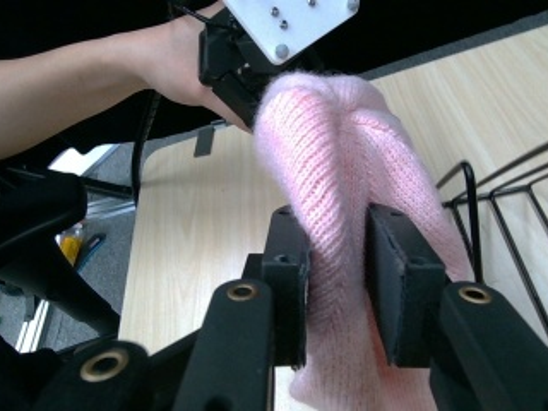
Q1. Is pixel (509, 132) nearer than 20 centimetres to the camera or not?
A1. no

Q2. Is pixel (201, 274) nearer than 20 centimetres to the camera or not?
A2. no

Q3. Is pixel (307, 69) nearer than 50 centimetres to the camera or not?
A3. yes

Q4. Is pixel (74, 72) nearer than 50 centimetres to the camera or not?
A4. yes

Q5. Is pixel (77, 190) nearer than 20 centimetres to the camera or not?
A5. no

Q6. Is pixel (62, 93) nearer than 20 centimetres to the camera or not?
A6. no

